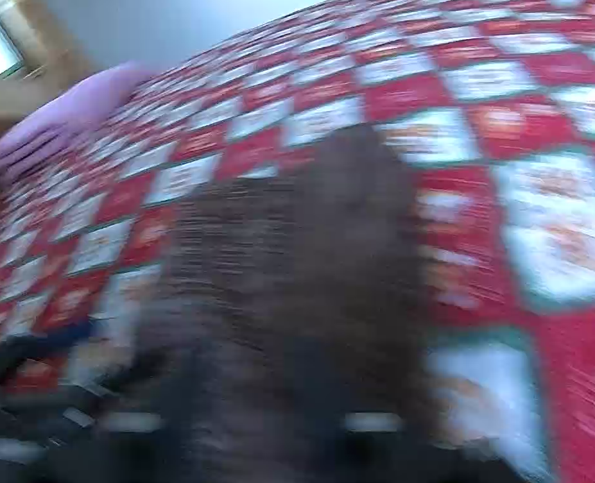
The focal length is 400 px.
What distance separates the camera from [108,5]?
64.73 inches

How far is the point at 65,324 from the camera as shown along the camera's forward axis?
35.5 cm

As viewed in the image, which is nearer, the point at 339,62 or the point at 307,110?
the point at 307,110

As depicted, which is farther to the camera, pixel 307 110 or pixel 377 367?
pixel 307 110

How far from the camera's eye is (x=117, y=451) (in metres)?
0.07

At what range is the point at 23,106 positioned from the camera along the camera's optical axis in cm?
128.5

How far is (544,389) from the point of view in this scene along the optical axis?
0.15 m

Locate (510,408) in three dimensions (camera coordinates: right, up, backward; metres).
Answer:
(0.101, -0.076, -0.152)

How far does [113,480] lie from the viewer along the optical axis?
2.26 inches

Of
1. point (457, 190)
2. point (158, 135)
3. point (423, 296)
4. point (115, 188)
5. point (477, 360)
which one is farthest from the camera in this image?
point (158, 135)

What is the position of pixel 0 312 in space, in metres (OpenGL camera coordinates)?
(-0.429, -0.106, -0.447)

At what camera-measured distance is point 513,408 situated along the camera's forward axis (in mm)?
151

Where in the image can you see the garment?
[294, 291]

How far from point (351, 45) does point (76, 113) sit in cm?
82.0

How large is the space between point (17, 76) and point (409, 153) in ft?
6.12

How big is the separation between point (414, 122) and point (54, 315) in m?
0.43

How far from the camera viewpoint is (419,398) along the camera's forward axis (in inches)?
6.78

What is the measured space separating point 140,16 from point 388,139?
1.97m
